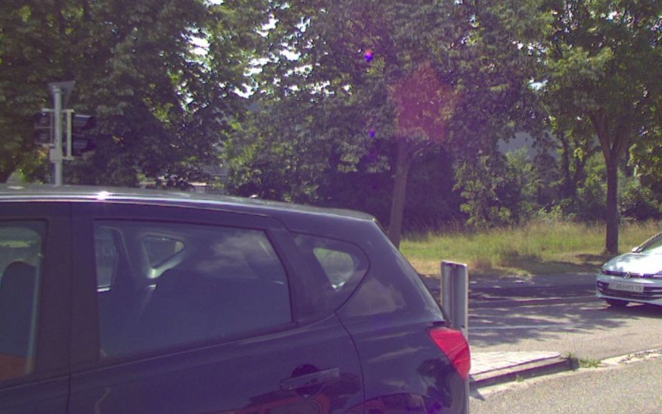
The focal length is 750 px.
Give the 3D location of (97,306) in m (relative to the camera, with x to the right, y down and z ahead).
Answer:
(-1.06, 0.43, 3.47)

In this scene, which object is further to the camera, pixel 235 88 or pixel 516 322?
pixel 235 88

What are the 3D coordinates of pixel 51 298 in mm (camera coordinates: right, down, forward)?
(-1279, 407, 3531)

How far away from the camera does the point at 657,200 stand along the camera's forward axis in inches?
1947

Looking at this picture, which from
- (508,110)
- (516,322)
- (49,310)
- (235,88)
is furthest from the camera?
(235,88)

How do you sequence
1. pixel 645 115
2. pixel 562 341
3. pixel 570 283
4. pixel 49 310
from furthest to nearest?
pixel 645 115, pixel 570 283, pixel 562 341, pixel 49 310

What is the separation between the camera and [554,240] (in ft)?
91.3

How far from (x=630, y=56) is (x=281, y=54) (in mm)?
10001

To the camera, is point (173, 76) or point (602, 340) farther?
point (173, 76)

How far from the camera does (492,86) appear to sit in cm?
1786

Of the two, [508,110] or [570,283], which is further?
[508,110]

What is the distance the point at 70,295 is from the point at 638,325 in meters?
9.27

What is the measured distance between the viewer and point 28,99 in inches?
778

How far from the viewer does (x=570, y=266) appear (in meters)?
20.2

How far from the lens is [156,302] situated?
3.43 meters

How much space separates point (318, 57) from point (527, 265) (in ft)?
25.8

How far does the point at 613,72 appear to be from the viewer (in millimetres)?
23410

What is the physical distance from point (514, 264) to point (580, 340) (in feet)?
37.5

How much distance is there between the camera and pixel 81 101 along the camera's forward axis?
67.2 ft

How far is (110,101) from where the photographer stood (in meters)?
19.0

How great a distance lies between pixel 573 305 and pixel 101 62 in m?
14.4

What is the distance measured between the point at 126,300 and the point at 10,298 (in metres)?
0.60

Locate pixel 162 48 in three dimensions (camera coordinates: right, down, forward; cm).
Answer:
(-498, -454, 2261)
